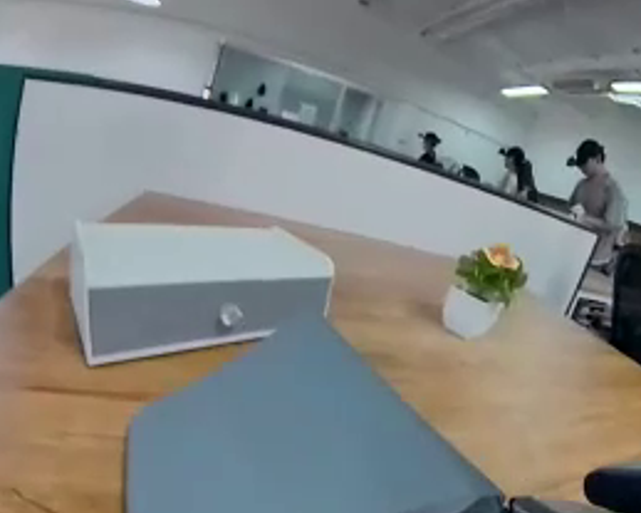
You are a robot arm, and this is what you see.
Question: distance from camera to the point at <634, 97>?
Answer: Depth: 3200 mm.

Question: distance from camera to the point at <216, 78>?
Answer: Depth: 5353 mm.

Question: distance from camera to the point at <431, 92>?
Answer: Depth: 5446 mm.

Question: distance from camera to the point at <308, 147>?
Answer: Depth: 988 mm.

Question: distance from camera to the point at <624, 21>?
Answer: Depth: 2803 mm.

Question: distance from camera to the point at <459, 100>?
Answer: Depth: 5451 mm.

